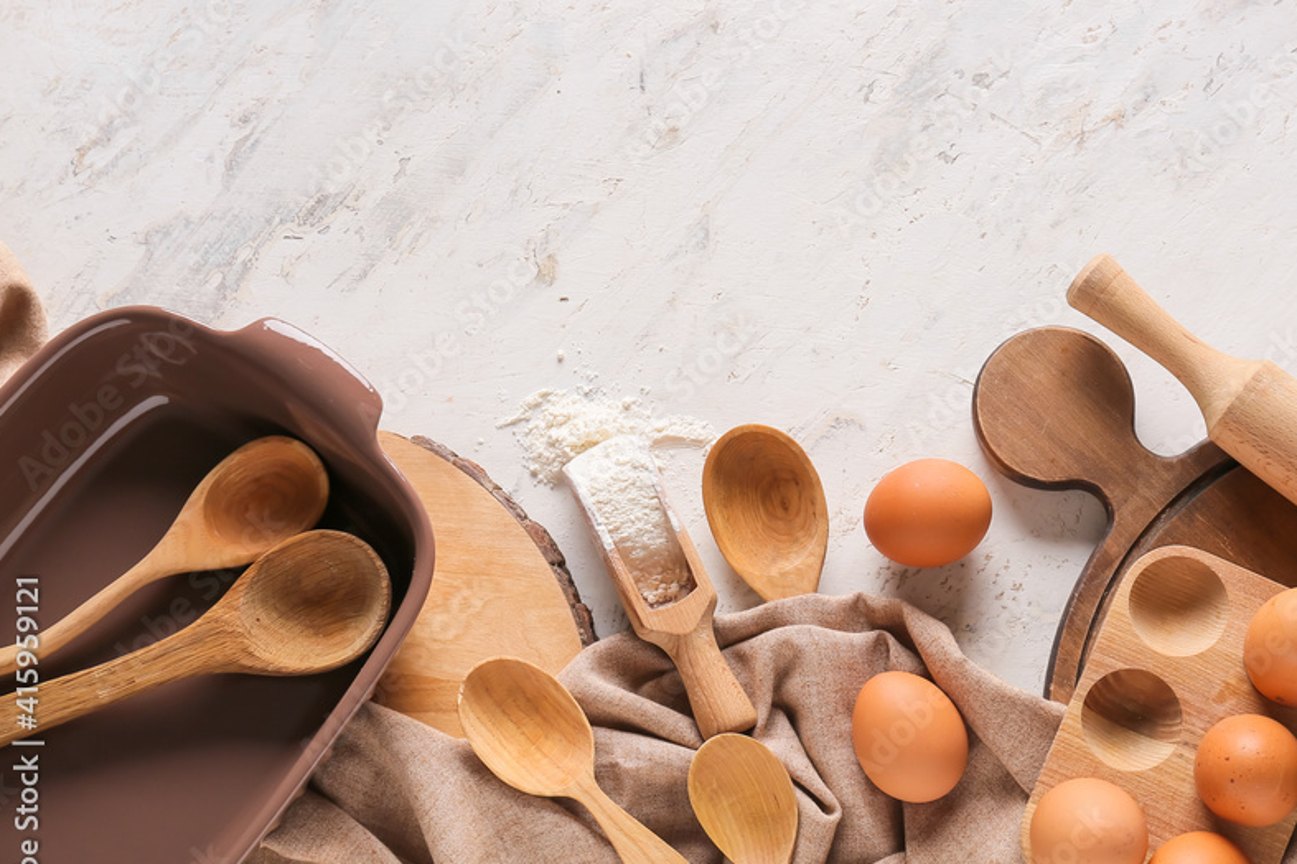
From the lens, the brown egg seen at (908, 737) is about 521 millimeters away.
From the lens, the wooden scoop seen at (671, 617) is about 552 millimeters away.
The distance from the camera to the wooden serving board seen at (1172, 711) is 536 millimeters.
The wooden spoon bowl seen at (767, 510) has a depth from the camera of 595 millimeters.
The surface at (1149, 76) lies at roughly 644 millimeters from the camera.
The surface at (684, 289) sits 626 millimeters from the camera.
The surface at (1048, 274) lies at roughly 628 millimeters from the camera.
